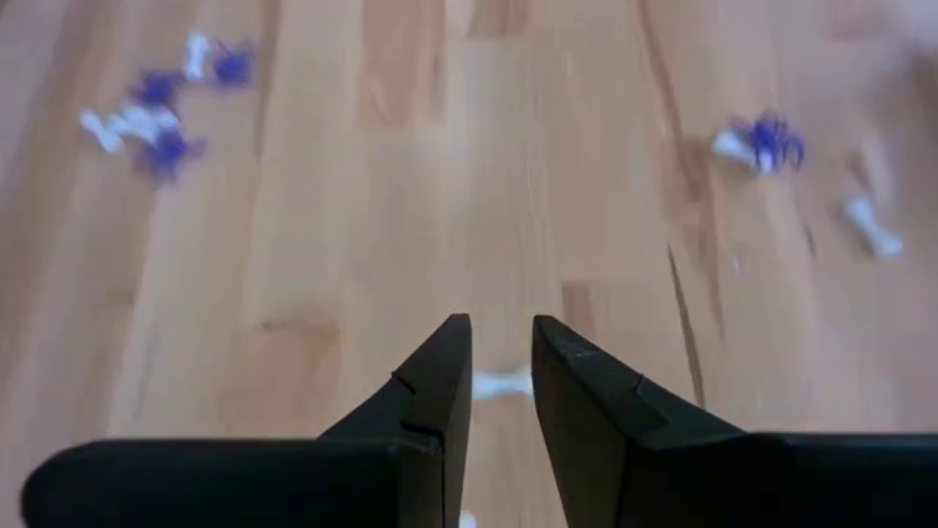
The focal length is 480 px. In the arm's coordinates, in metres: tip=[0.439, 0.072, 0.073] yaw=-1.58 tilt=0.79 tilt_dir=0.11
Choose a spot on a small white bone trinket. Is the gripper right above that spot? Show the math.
Small white bone trinket: pixel (503, 385)
Spot straight below the gripper: (516, 392)
Error right in the image ≈ -0.005 m
Error up in the image ≈ 0.003 m
Image right, in the arm's axes = (cos(yaw), sin(yaw)) = (cos(-1.58), sin(-1.58)) = (-0.009, -1.000)
Image up, in the arm's axes = (-sin(yaw), cos(yaw)) = (1.000, -0.009)
Move = error right × image right + error up × image up = -0.005 × (-0.009, -1.000) + 0.003 × (1.000, -0.009) = (0.003, 0.005) m
Target = tip + move = (0.439, 0.072) + (0.003, 0.005) = (0.442, 0.077) m
Length of the move = √(0.003² + 0.005²) = 0.006 m
Lined up (within 0.02 m)? 0.006 < 0.02, so yes
